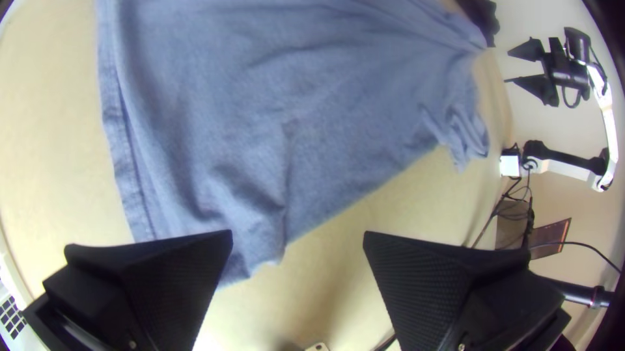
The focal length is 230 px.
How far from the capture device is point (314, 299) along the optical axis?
21.1 cm

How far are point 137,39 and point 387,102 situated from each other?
26.9 centimetres

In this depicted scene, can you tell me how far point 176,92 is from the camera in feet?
0.508

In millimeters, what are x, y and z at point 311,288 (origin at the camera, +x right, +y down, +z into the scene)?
(15, 110, 209)

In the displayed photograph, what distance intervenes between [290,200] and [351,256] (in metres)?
0.095

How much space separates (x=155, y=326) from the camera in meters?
0.046

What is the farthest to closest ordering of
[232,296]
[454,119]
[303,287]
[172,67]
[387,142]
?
[454,119] > [387,142] > [303,287] > [232,296] > [172,67]

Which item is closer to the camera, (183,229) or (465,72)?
(183,229)

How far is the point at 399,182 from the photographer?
0.245 metres

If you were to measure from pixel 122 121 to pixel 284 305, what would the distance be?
226mm

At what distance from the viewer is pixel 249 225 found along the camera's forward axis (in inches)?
7.20

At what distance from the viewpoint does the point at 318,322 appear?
0.705 feet

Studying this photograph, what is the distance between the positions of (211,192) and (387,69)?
0.237m

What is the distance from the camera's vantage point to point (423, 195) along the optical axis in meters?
0.266

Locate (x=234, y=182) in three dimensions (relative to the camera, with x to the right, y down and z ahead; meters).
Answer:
(-0.050, 0.003, 0.177)

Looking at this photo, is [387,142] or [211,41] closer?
[211,41]

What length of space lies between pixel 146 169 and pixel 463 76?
51.6 centimetres

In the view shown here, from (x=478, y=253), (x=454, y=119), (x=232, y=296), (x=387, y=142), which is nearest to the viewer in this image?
(x=478, y=253)

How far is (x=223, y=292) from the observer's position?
0.579 ft

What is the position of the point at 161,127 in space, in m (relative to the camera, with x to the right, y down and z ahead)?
(-0.108, -0.042, 0.152)

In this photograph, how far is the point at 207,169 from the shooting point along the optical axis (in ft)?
0.554

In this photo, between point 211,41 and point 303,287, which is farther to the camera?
point 303,287

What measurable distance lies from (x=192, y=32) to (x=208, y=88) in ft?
0.201
